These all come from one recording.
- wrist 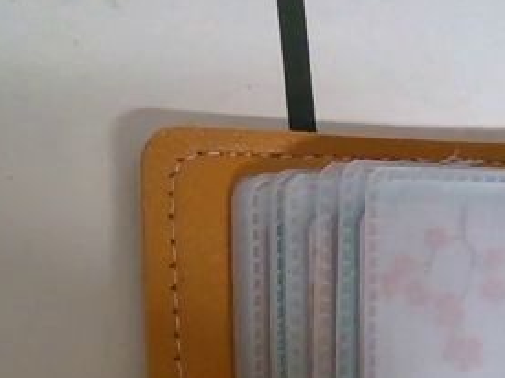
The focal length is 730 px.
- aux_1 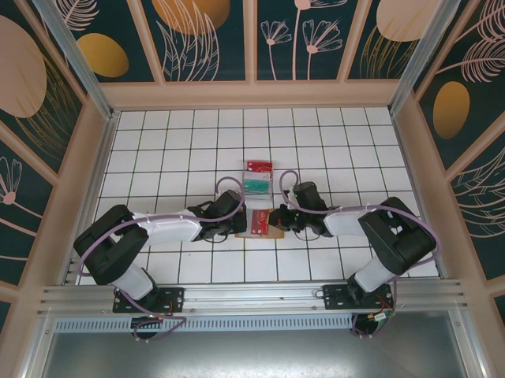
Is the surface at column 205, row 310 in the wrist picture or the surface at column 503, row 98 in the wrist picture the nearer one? surface at column 205, row 310 in the wrist picture
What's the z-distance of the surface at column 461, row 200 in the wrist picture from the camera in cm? 9.3
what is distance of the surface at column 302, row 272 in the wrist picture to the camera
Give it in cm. 9.1
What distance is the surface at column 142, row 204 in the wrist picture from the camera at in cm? 9.3
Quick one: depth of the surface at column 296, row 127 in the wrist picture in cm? 10.3
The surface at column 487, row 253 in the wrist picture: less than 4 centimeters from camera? No
